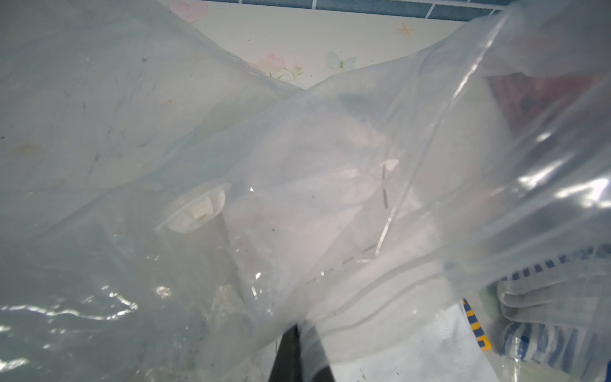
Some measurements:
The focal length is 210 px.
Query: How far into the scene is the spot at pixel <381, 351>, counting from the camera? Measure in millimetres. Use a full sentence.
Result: The spot at pixel <381, 351> lies at roughly 174 millimetres from the camera.
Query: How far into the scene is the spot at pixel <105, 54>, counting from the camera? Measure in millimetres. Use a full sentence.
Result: The spot at pixel <105, 54> lies at roughly 253 millimetres from the camera.
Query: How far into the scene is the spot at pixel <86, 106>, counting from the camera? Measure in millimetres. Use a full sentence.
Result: The spot at pixel <86, 106> lies at roughly 226 millimetres from the camera.
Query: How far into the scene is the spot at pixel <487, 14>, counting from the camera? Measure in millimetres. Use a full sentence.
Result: The spot at pixel <487, 14> lies at roughly 399 millimetres from the camera.
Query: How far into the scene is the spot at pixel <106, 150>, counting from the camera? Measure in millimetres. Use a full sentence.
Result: The spot at pixel <106, 150> lies at roughly 211 millimetres from the camera.
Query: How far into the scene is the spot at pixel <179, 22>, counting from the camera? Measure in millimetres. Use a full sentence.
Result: The spot at pixel <179, 22> lies at roughly 289 millimetres from the camera.
